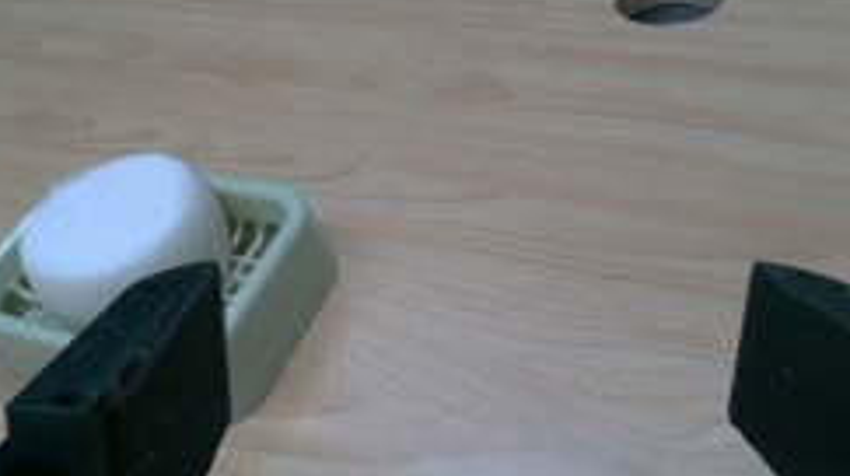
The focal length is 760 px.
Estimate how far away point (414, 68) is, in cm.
36.6
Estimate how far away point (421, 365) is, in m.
0.25
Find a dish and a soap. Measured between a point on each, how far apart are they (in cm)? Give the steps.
Dish: pixel (281, 285), depth ≈ 25.0 cm
Soap: pixel (113, 232), depth ≈ 24.2 cm
Difference across the image ≈ 5.5 cm
Depth difference = 25.0 - 24.2 = 0.8 cm
Straight-line distance = √(difference across the image² + depth difference²) = √(5.5² + 0.8²) = 5.6 cm
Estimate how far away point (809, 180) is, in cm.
26.5
